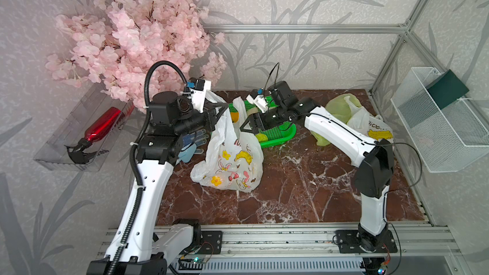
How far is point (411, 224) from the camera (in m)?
0.81
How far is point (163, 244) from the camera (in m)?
0.51
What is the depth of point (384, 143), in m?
0.50
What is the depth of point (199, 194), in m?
0.86
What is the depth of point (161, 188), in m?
0.45
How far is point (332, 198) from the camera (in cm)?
85.1
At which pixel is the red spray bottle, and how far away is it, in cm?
(80, 154), 59.7 cm
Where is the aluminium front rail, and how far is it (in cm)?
(415, 241), 76.4 cm
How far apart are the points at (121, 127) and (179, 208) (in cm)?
38.3
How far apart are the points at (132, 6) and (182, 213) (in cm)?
76.1
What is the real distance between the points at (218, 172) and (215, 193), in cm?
16.7
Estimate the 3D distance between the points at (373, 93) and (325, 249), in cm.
89.5
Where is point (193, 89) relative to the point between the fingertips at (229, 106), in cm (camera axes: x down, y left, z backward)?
-4.4, 7.7, 10.2
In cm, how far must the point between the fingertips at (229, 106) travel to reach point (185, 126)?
15.6
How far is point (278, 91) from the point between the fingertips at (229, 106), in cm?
16.1
